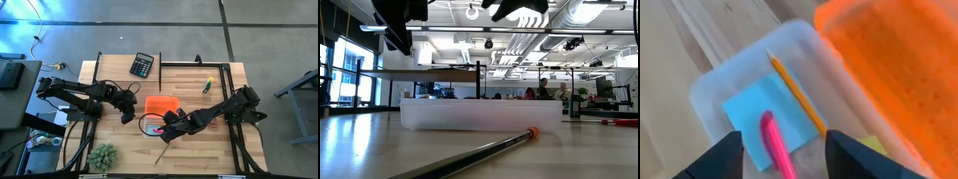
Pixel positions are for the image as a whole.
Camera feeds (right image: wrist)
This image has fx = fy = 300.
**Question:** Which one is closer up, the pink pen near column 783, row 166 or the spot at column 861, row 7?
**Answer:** pink pen near column 783, row 166

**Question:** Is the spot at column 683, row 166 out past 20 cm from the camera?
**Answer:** yes

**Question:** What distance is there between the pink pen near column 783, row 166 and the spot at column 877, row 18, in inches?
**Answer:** 7.0

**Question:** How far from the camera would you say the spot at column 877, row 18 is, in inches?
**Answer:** 12.7

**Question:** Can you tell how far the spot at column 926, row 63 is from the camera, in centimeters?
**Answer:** 30.5

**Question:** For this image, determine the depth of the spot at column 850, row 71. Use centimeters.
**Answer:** 30.4

